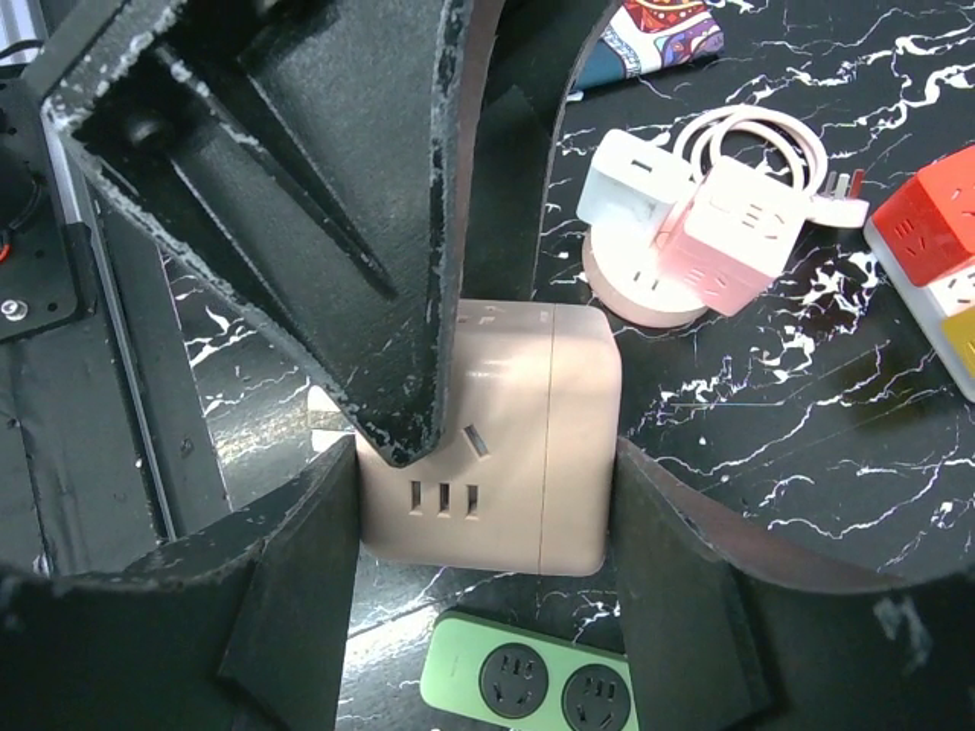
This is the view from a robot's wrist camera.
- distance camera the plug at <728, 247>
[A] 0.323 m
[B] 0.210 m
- A
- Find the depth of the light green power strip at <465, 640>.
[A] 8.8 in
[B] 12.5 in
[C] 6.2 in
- B
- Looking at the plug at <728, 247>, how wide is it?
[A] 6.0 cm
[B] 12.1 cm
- A
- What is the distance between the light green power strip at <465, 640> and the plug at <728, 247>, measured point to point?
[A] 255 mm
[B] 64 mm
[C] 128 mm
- A
